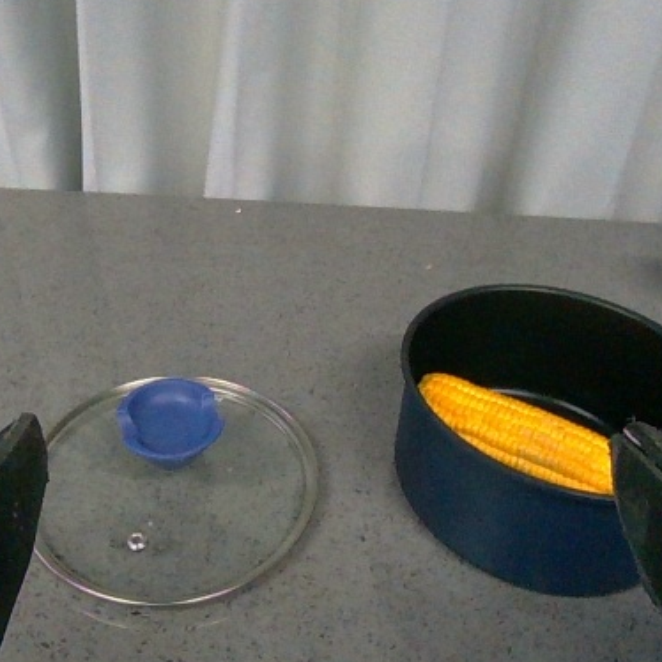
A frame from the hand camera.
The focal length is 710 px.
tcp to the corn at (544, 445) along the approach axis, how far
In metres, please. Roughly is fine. 0.20 metres
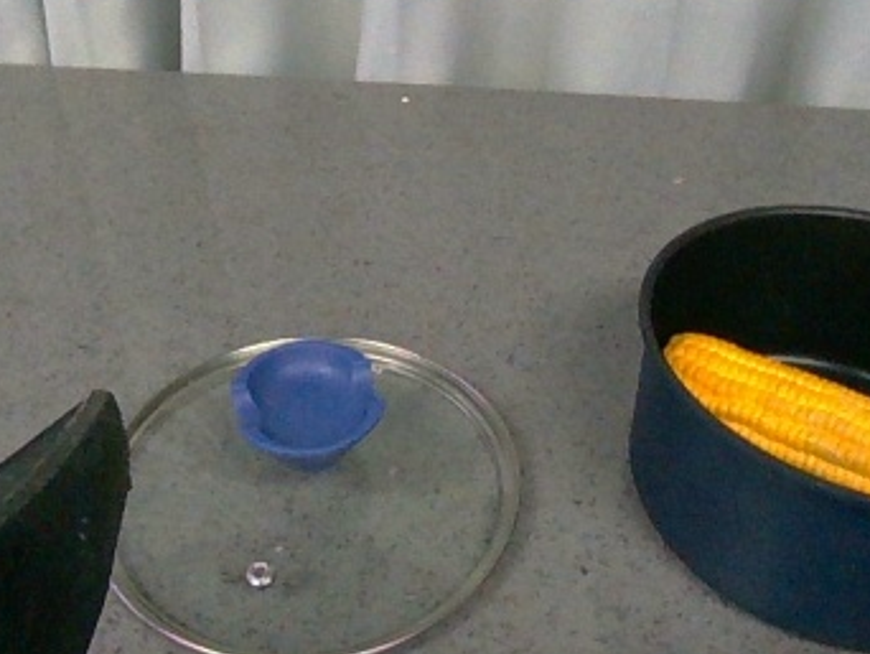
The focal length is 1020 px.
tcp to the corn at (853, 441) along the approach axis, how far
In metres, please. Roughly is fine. 0.20 metres
